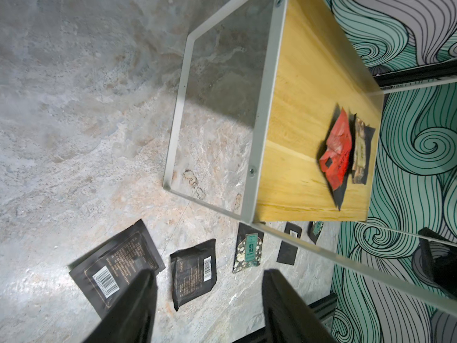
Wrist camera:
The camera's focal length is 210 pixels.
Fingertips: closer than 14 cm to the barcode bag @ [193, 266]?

nope

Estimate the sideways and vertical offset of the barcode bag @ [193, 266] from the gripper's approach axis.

left 2.4 cm / down 18.9 cm

